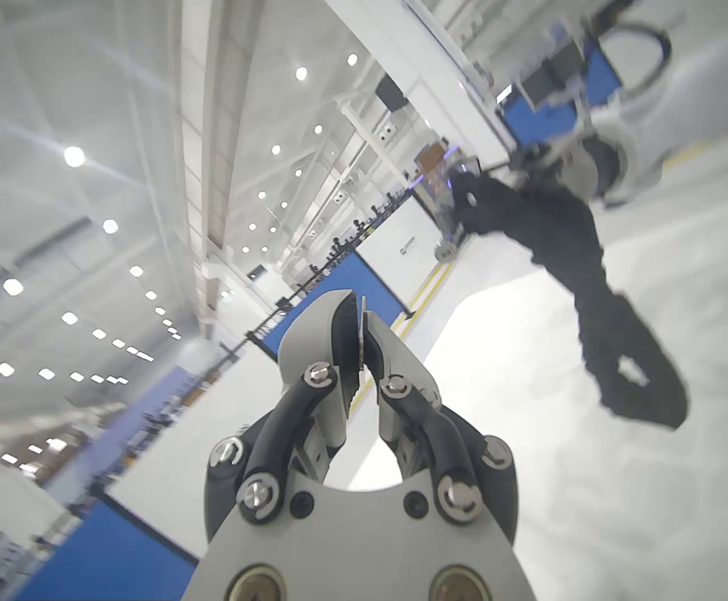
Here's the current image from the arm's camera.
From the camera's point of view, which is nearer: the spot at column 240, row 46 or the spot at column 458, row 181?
the spot at column 458, row 181
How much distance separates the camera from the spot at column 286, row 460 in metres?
about 0.07 meters
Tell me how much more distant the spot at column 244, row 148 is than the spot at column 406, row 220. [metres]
about 0.77 meters
